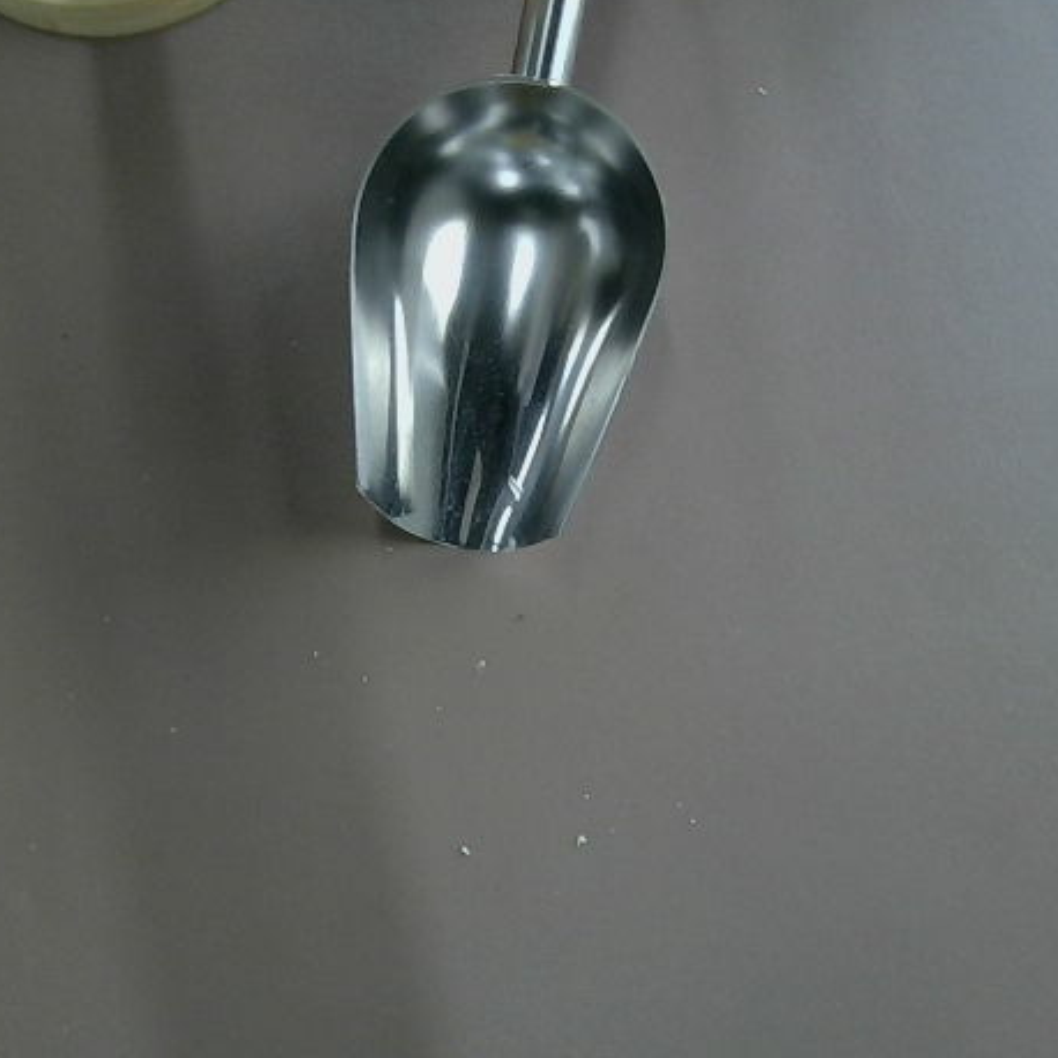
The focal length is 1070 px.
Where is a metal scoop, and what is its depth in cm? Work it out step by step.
Position in the image: (509, 227)
Edge pixels: (354, 249), (664, 249)
Size in the image = 664 - 354 = 310 px
True size ~ 9.5 cm
Distance = focal length * true size / size in the image = 1070 * 9.5 / 310 = 32.8 cm
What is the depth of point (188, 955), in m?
0.359
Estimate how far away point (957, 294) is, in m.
0.367
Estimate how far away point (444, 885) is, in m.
0.361
